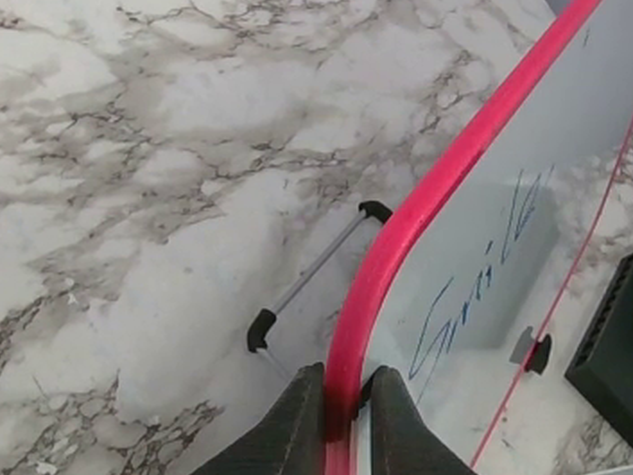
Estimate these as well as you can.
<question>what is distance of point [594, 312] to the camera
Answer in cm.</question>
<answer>55.3 cm.</answer>
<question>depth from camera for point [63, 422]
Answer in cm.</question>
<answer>33.9 cm.</answer>
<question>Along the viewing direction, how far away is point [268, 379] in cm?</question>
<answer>Its depth is about 39.7 cm.</answer>
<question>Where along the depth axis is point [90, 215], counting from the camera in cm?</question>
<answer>Around 39.3 cm.</answer>
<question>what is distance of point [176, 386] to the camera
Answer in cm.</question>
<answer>Close to 37.1 cm.</answer>
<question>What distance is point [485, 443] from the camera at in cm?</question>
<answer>Approximately 43.2 cm.</answer>
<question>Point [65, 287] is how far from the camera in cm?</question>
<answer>Somewhere near 36.8 cm.</answer>
